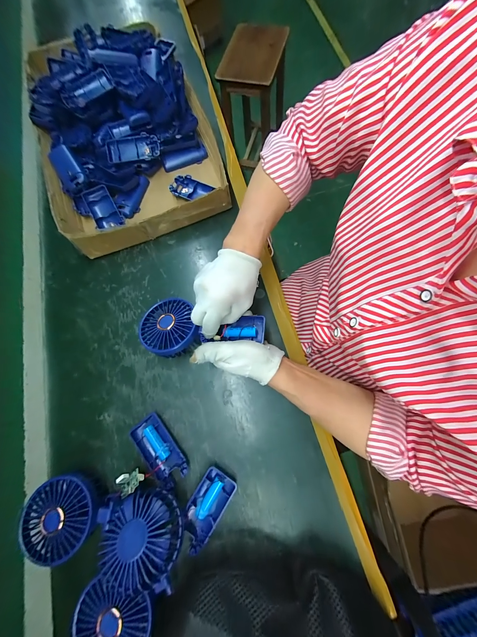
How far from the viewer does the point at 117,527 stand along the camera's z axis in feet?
0.969

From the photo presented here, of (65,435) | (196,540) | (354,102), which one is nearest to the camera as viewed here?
(354,102)

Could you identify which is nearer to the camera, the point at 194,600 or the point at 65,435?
the point at 194,600

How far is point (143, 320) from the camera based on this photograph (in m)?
0.363

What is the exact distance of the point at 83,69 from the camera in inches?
17.22

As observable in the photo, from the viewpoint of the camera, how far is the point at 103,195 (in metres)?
0.432

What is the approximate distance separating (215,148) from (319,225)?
755 millimetres

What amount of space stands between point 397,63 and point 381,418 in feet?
1.193

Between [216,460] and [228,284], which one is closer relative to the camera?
[228,284]

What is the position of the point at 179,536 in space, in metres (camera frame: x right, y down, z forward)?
(-0.068, 0.256, 0.300)

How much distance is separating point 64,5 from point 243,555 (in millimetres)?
1253

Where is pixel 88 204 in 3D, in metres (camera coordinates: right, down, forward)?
(-0.274, -0.213, 0.433)

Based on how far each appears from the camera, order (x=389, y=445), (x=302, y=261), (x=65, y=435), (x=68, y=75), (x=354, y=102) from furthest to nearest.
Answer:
(x=302, y=261) > (x=68, y=75) > (x=65, y=435) > (x=389, y=445) > (x=354, y=102)

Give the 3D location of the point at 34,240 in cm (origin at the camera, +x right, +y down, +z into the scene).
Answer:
(-38.3, -15.0, 45.2)

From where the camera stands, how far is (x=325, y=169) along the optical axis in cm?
29.4

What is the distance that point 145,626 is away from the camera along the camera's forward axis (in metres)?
0.288

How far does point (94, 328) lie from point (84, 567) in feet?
1.041

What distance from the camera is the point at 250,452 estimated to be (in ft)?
1.162

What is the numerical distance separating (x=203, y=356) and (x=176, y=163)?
40.4 cm

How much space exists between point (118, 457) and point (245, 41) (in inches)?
51.52

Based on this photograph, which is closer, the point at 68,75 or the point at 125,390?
the point at 125,390

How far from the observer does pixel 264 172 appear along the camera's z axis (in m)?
0.307

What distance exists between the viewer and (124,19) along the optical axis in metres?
0.659
